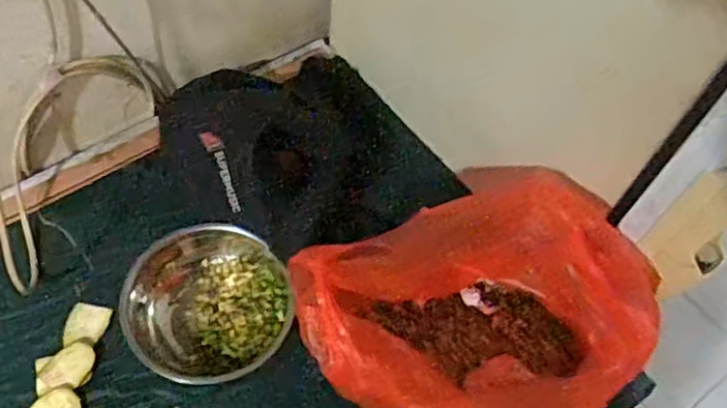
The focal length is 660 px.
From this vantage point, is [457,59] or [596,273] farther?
[457,59]

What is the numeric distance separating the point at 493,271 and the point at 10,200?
0.564m

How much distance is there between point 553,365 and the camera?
2.210ft

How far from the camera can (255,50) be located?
0.988 meters

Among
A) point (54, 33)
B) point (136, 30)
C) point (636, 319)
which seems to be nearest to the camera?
point (636, 319)

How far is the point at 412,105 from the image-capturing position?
89.1 centimetres

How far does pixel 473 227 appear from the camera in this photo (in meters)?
0.758

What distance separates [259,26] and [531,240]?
20.35 inches

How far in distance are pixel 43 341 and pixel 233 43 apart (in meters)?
0.493

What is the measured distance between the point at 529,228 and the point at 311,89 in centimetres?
38.1

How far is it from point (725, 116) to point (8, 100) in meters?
0.708

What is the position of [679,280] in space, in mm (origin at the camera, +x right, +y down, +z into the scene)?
(306, 75, 657)

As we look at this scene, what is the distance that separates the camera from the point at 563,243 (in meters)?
0.663

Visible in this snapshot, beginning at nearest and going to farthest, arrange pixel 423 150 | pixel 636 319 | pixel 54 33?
1. pixel 636 319
2. pixel 54 33
3. pixel 423 150

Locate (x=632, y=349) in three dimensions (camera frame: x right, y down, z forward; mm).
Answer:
(241, 131, 605)

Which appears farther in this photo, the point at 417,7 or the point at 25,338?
the point at 417,7

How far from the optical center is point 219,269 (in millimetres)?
770

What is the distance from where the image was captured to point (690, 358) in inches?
66.56

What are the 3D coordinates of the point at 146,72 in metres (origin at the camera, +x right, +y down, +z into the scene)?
(-0.273, -0.167, 0.825)

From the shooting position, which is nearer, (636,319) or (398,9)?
(636,319)

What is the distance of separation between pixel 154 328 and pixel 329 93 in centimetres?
41.1

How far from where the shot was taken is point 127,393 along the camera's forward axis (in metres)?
0.687

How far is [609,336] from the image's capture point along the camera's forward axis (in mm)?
616
